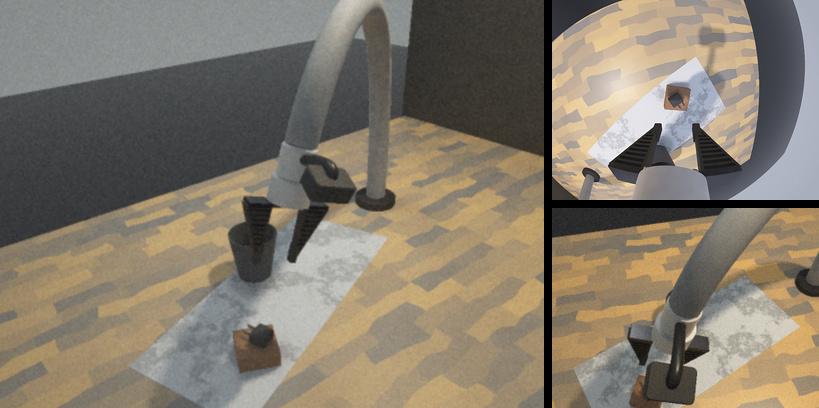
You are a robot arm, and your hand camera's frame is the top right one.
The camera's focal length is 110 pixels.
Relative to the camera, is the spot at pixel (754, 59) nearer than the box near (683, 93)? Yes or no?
no

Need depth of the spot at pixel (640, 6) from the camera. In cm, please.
about 20.2 cm

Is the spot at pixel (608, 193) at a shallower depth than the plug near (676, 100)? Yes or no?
no

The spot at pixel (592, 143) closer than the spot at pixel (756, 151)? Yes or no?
yes

